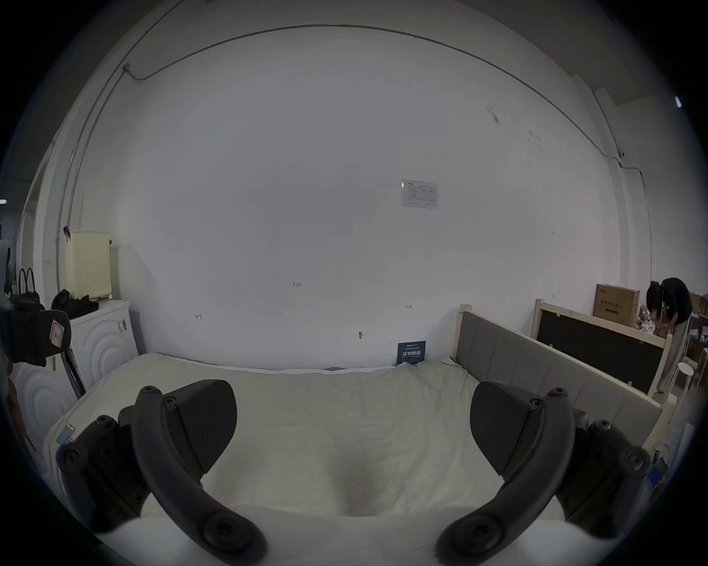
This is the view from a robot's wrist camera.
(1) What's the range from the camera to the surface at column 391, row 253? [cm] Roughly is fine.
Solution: about 112 cm
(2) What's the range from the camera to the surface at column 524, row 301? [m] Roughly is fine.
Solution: about 1.26 m
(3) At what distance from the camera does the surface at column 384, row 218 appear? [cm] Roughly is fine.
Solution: about 109 cm
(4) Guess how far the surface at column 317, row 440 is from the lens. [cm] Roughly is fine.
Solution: about 57 cm
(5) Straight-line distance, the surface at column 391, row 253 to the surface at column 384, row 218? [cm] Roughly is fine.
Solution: about 20 cm
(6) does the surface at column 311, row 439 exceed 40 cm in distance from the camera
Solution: yes
